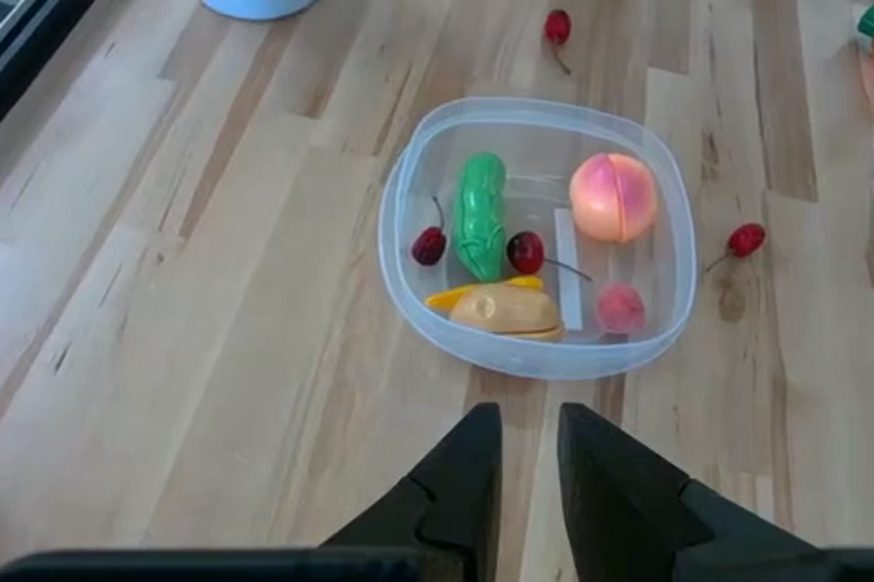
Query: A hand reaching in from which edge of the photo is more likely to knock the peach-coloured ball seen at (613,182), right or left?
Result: Right.
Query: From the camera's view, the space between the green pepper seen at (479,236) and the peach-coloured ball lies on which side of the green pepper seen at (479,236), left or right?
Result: Right.
